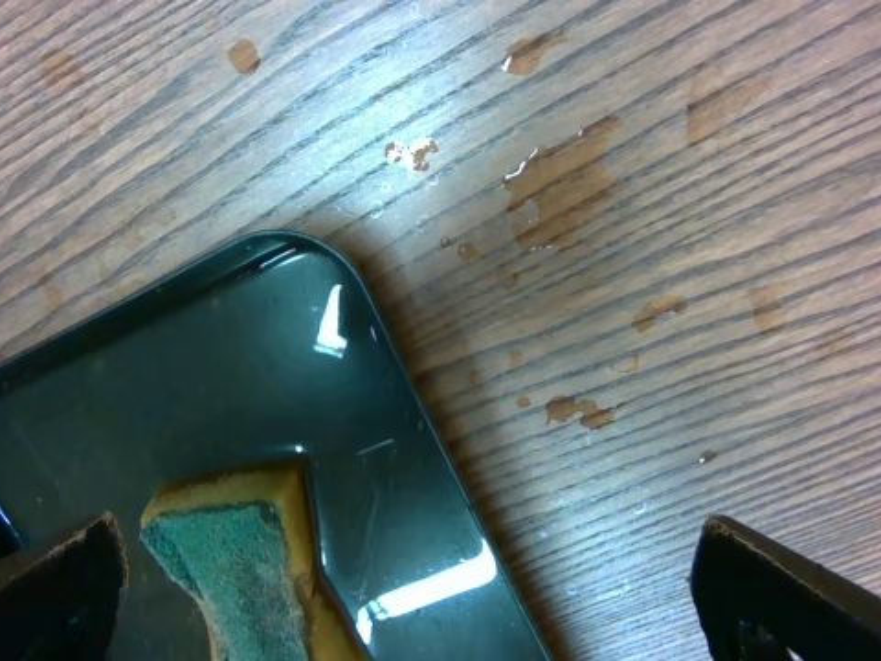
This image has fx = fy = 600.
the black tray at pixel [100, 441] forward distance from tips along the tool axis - 11.2 cm
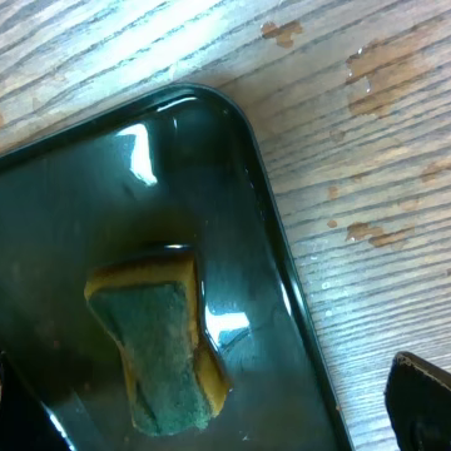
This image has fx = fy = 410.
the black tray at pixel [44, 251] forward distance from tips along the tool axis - 12.0 cm
